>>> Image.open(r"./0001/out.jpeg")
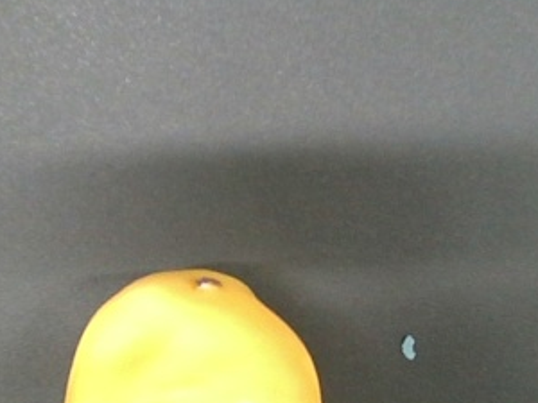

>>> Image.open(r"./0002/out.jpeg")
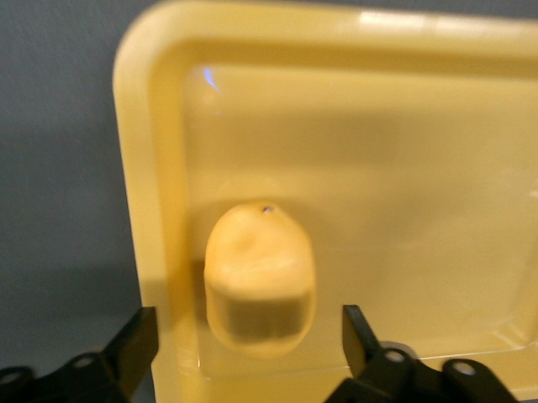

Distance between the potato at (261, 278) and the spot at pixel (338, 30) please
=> Approx. 12.3 cm
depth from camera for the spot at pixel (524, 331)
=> Approx. 26.8 cm
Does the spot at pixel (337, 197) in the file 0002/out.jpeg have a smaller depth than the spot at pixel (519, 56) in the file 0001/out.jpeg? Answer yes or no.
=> No
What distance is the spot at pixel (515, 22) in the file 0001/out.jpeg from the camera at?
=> Approx. 16.9 cm
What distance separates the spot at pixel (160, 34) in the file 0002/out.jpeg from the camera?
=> Approx. 13.4 cm
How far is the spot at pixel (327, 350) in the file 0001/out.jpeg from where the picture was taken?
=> Approx. 17.8 cm
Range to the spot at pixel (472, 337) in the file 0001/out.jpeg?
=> Approx. 18.1 cm
